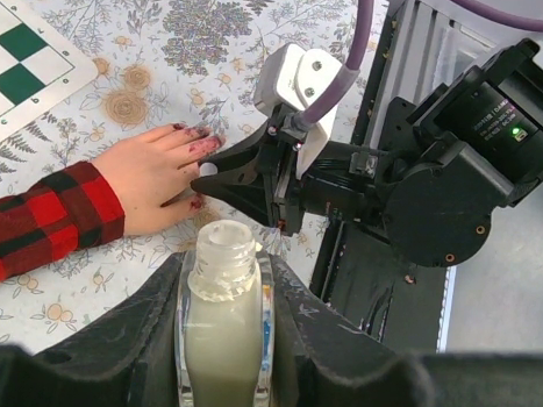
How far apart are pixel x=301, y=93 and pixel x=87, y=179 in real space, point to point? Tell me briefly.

Just about 202 mm.

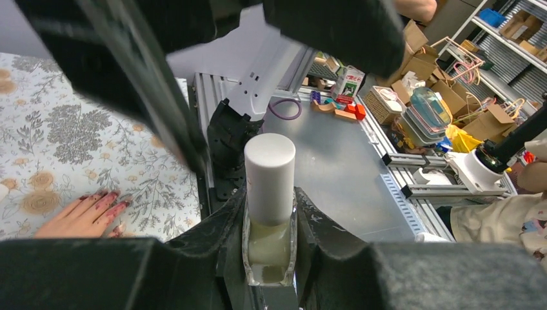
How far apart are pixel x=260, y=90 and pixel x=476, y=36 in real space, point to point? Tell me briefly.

Just about 4665 mm.

